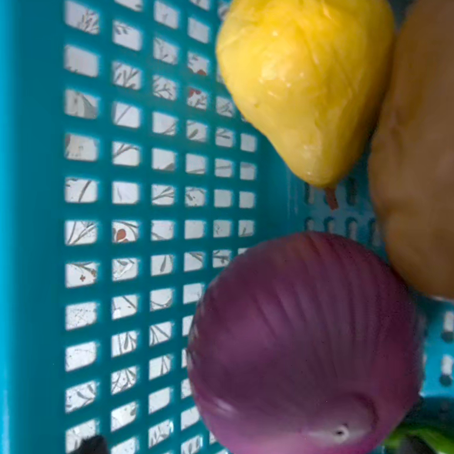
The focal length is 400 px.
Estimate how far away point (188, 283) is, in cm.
13.9
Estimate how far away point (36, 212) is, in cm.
9.7
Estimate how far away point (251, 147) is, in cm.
15.8
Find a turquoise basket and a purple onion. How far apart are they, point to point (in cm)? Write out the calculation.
Turquoise basket: at (130, 181), depth ≈ 11.8 cm
Purple onion: at (305, 331), depth ≈ 10.6 cm
Gap in the image plane ≈ 6.4 cm
Depth gap = 11.8 - 10.6 = 1.2 cm
Distance = √(gap in the image plane² + depth gap²) = √(6.4² + 1.2²) = 6.5 cm
